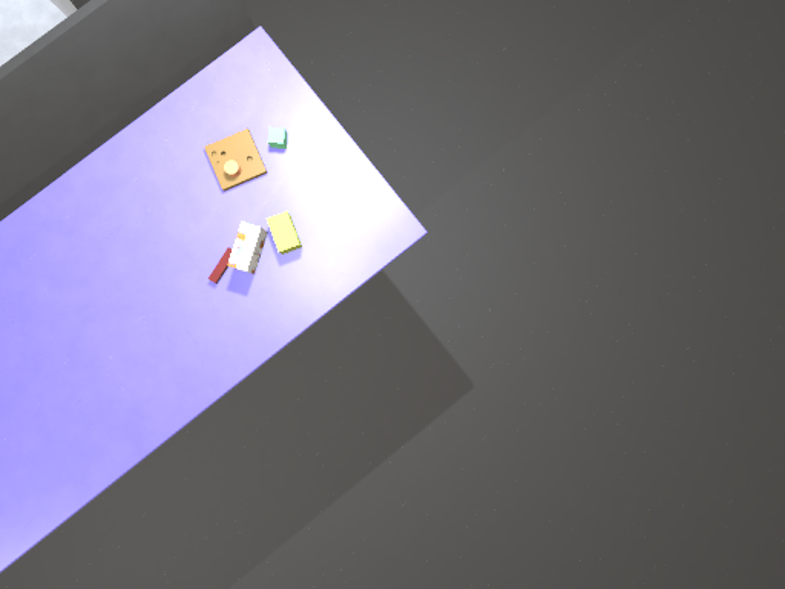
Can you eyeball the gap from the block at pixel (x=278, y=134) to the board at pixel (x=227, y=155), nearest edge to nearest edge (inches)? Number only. 1.2
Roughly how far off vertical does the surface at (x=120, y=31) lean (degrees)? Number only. 0
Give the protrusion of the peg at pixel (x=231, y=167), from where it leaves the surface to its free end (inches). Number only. 0.9
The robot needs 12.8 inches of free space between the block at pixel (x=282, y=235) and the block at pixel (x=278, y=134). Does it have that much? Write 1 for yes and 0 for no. 0
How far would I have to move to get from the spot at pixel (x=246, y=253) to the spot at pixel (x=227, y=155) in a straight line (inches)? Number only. 9.4
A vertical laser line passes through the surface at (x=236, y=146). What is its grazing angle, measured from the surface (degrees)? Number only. 90
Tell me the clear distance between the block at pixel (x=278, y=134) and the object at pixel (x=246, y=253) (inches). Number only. 7.3
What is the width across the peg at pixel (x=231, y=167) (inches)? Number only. 1.2
